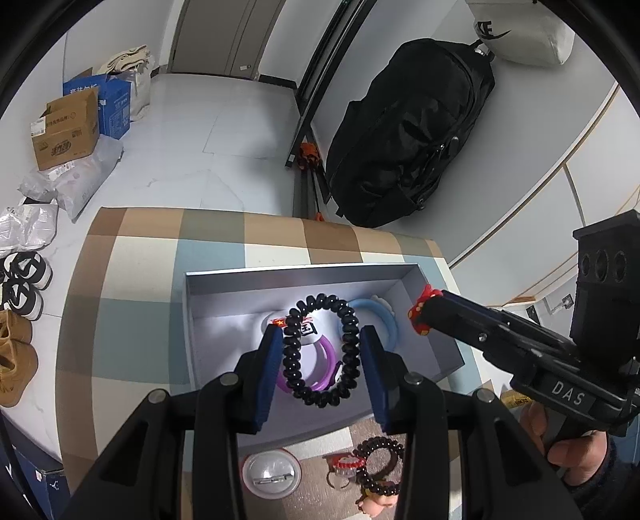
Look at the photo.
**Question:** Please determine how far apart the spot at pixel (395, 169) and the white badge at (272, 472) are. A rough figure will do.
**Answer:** I'd say 0.47 metres.

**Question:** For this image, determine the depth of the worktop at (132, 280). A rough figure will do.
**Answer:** The camera is 0.16 metres from the worktop at (132, 280).

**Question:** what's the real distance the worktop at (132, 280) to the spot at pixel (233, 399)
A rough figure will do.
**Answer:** 0.16 metres

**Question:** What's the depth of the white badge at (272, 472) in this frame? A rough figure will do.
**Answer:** Close to 0.12 metres.

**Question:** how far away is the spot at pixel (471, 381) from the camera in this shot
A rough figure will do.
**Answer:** The spot at pixel (471, 381) sits about 0.23 metres away.

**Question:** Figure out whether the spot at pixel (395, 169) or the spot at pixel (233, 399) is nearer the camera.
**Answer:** Should be the spot at pixel (233, 399).

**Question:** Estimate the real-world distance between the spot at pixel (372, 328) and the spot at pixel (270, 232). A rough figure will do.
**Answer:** roughly 0.16 metres

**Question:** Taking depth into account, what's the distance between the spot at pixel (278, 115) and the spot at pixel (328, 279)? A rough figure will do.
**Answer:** They're about 1.60 metres apart.

